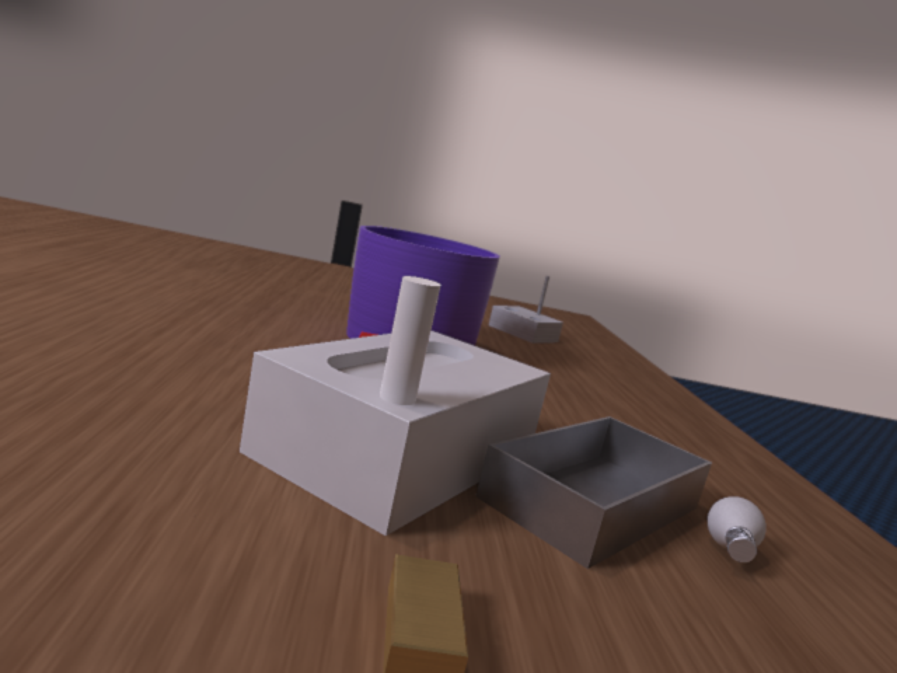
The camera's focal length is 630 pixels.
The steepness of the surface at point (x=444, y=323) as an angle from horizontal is 87°.
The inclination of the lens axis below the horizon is 13°.
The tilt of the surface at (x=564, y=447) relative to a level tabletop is 90°.
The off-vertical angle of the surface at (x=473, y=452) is 0°.
